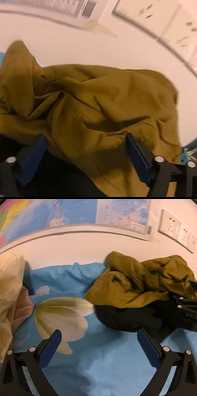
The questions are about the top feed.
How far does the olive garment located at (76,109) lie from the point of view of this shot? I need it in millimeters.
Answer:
Approx. 122 millimeters
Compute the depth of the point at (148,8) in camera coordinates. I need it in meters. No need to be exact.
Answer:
Approx. 0.14 meters
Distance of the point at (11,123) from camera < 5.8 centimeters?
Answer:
No
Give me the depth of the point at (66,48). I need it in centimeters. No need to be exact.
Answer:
Approx. 20 centimeters
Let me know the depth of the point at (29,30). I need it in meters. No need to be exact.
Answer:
Approx. 0.17 meters
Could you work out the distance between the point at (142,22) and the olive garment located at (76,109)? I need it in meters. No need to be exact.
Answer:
Approx. 0.16 meters
